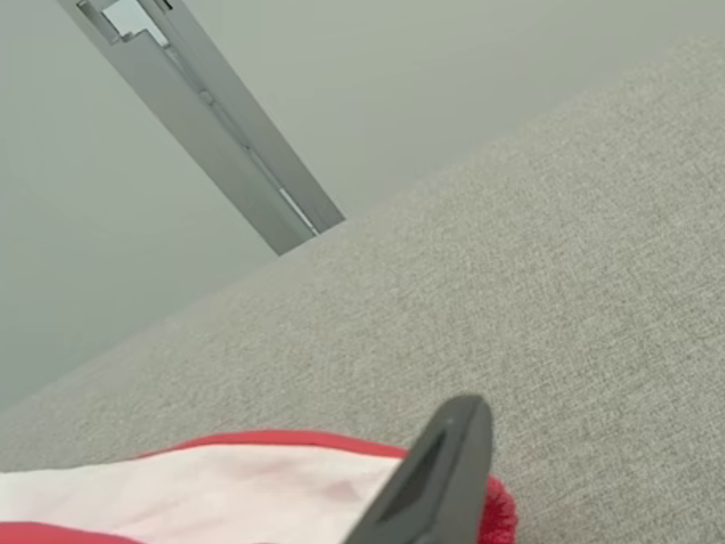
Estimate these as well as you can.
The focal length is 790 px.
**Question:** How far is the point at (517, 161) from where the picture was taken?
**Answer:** That's 0.379 m.

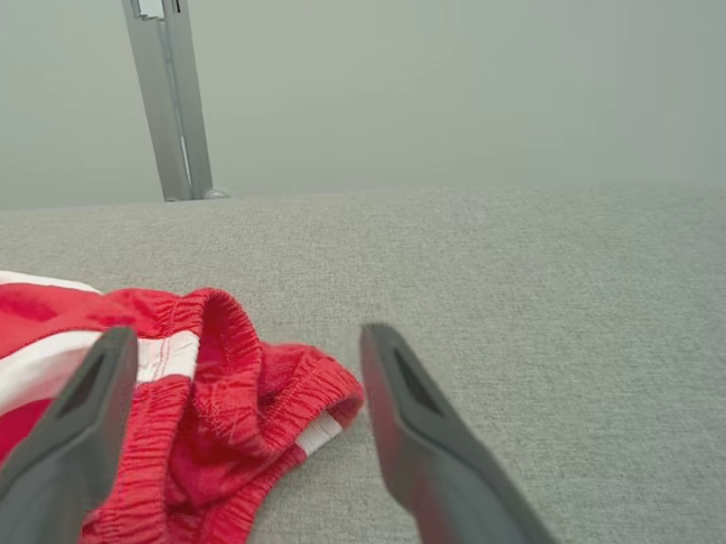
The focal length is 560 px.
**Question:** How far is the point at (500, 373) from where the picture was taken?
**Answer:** That's 0.274 m.

